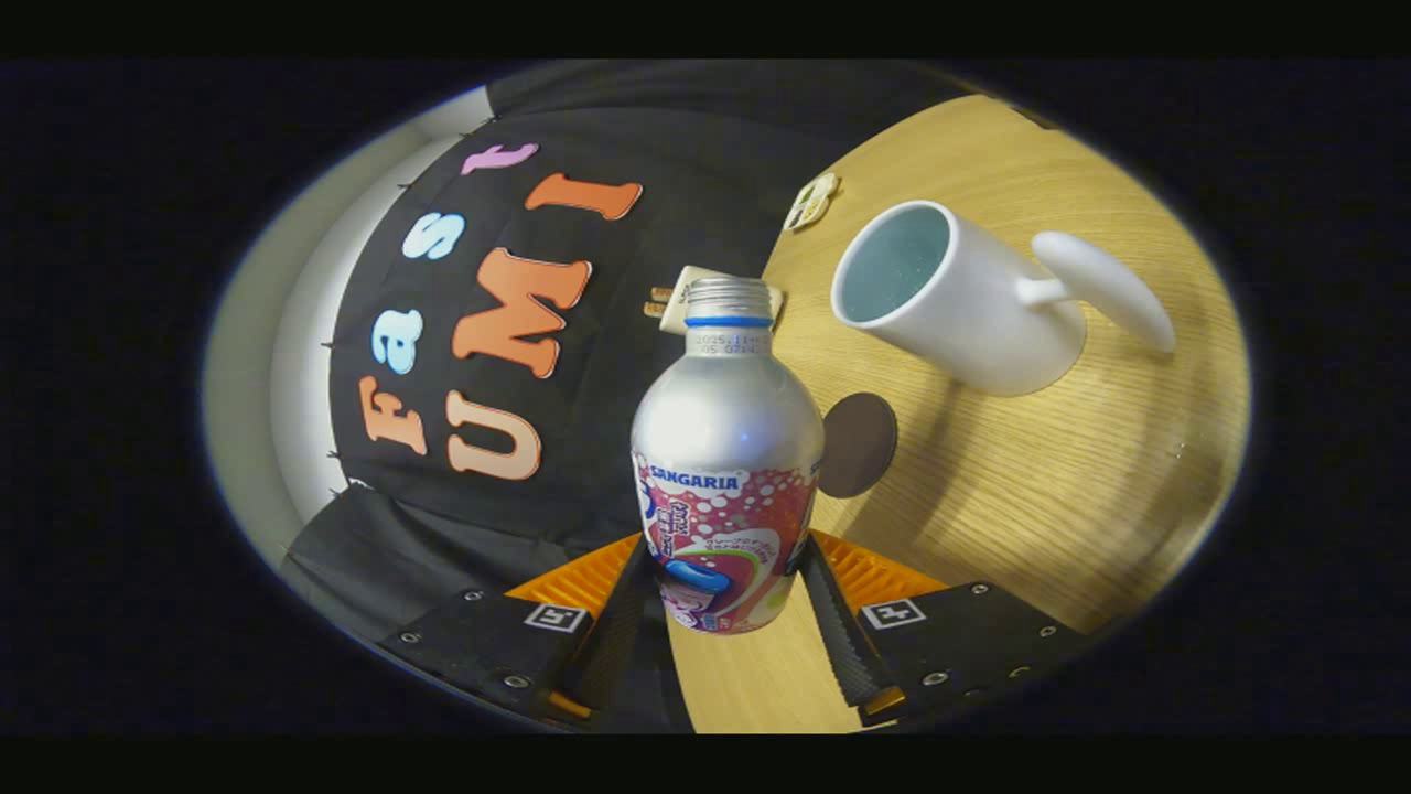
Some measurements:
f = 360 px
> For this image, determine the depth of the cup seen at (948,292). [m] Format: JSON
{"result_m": 0.076}
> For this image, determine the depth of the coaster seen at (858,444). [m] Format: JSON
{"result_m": 0.202}
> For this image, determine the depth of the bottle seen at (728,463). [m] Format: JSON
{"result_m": 0.093}
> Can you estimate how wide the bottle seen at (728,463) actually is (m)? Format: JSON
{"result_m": 0.056}
